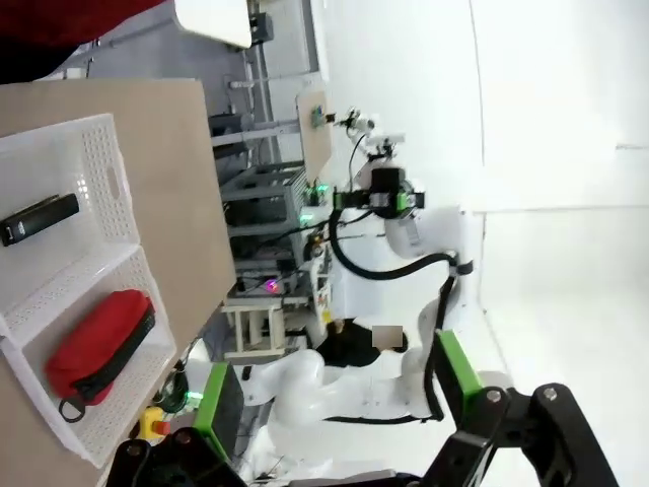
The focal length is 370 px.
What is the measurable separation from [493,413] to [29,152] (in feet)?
1.834

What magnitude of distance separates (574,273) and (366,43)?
12.593 feet

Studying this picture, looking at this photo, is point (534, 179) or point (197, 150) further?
point (534, 179)

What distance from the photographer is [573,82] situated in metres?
3.231

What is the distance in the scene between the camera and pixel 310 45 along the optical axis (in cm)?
300.7

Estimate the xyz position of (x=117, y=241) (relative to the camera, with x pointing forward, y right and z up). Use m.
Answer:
(0.532, -0.338, 0.011)

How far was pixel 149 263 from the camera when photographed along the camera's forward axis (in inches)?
26.43

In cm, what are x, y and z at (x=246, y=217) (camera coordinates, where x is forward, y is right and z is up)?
(276.7, -60.0, 23.7)

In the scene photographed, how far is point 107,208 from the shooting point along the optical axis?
0.512 m

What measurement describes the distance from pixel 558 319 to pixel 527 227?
1.168 metres

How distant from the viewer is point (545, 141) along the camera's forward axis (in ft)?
11.753

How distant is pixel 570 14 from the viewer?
291.9 cm

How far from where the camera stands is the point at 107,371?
40.7 centimetres

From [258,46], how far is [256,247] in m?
2.428

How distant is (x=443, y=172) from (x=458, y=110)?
0.744m

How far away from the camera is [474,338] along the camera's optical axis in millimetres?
3800

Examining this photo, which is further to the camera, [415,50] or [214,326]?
[415,50]

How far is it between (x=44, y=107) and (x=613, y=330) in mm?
4790

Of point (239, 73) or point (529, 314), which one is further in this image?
point (529, 314)

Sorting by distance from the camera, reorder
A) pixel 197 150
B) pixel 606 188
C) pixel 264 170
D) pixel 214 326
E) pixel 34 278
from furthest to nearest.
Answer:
pixel 606 188 > pixel 264 170 > pixel 214 326 > pixel 197 150 > pixel 34 278

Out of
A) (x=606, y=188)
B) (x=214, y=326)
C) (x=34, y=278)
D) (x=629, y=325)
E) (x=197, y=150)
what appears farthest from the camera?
(x=606, y=188)

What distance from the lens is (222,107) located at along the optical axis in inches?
120.40

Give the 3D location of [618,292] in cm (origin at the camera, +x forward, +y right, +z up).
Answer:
(378.3, 389.6, -58.7)
